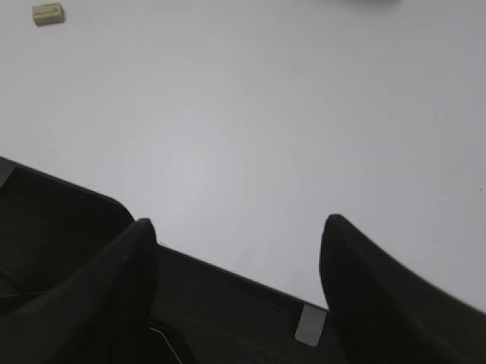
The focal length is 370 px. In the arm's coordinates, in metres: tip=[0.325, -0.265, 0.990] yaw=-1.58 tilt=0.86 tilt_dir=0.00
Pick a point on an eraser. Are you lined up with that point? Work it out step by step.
Eraser: pixel (48, 12)
Spot straight below the gripper: (240, 330)
Error right in the image ≈ -0.212 m
Error up in the image ≈ 0.311 m
Image right, in the arm's axes = (cos(yaw), sin(yaw)) = (cos(-1.58), sin(-1.58)) = (-0.009, -1.000)
Image up, in the arm's axes = (-sin(yaw), cos(yaw)) = (1.000, -0.009)
Move = error right × image right + error up × image up = -0.212 × (-0.009, -1.000) + 0.311 × (1.000, -0.009) = (0.313, 0.209) m
New position = tip + move = (0.325, -0.265) + (0.313, 0.209) = (0.638, -0.056) m
Length of the move = √(0.313² + 0.209²) = 0.376 m
Lined up (within 0.02 m)? 0.376 ≥ 0.02, so no
